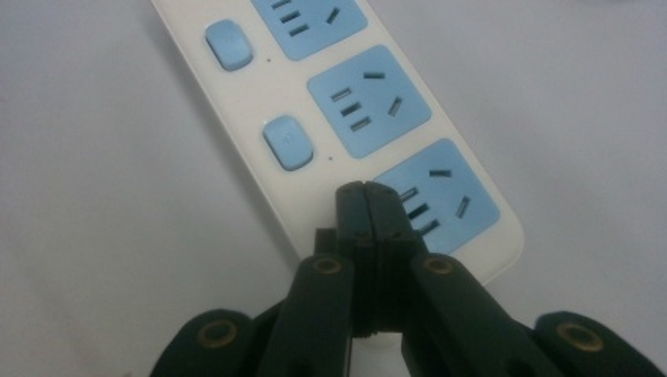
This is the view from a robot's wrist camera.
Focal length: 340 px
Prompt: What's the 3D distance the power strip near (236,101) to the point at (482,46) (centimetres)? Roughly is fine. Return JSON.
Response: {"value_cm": 12}

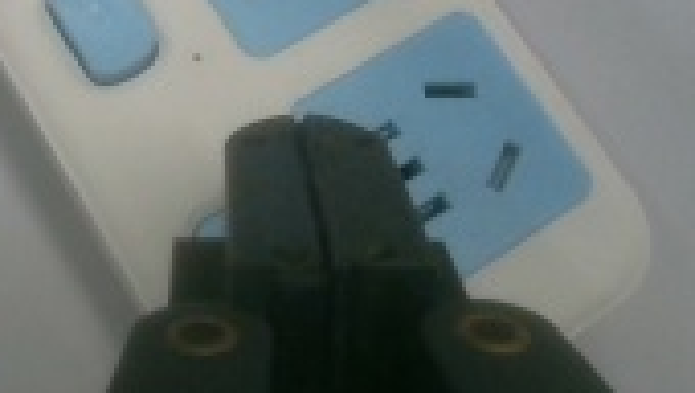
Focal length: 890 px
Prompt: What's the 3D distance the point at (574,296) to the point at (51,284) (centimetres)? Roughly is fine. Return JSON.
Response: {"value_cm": 8}

